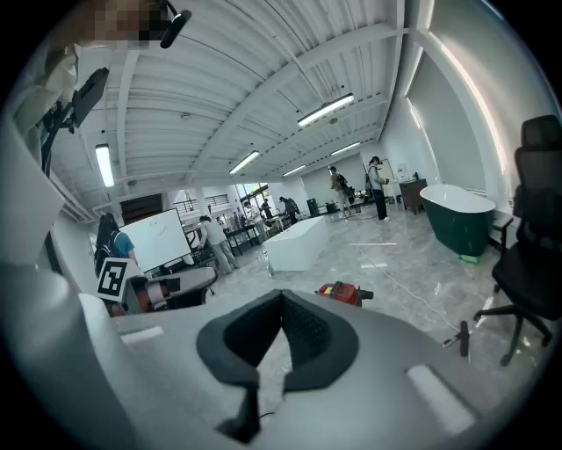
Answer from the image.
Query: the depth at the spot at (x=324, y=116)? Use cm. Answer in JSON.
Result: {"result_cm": 272}
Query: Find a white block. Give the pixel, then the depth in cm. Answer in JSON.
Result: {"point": [295, 242], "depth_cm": 195}
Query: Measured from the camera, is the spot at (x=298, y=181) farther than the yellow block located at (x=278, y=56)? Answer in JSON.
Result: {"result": null}
